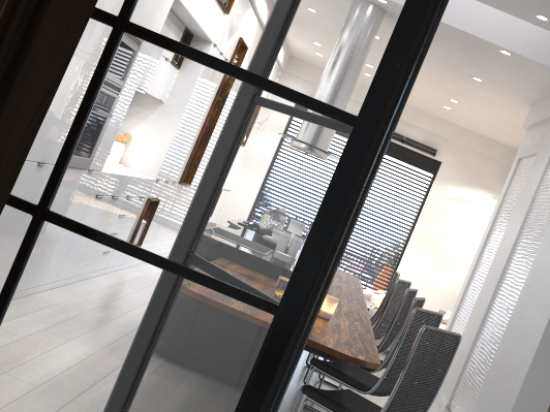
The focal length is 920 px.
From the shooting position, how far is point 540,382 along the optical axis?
6358mm

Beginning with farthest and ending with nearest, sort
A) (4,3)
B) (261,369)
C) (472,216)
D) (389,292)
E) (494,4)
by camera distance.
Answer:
(472,216)
(389,292)
(494,4)
(261,369)
(4,3)

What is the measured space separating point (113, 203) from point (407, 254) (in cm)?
1268

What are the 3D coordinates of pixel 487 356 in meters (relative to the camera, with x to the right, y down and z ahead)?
(1.86, 1.33, 7.93)

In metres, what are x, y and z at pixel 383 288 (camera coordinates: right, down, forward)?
(1.77, 1.36, 14.96)

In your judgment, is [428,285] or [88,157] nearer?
[88,157]

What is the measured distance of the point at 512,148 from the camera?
47.8 feet

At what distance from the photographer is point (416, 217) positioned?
48.8 ft

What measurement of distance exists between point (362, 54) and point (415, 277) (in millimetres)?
12690

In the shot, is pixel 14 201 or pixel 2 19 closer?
pixel 2 19

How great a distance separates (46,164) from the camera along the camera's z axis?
2358mm

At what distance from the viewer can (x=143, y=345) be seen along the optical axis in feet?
7.67

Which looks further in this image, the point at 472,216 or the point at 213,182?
the point at 472,216

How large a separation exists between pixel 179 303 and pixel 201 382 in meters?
0.21

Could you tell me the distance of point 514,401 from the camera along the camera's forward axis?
6.40 meters

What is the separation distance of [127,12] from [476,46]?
22.8 feet

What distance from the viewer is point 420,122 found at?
48.1 ft

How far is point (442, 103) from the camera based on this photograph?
13.1 m

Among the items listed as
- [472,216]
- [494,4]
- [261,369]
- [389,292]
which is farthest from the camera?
[472,216]

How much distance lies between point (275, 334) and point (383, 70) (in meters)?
0.71

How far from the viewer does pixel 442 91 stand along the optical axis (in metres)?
12.1

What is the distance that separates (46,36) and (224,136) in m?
0.53

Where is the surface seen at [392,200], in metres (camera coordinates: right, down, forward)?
(1.95, -0.09, 15.13)
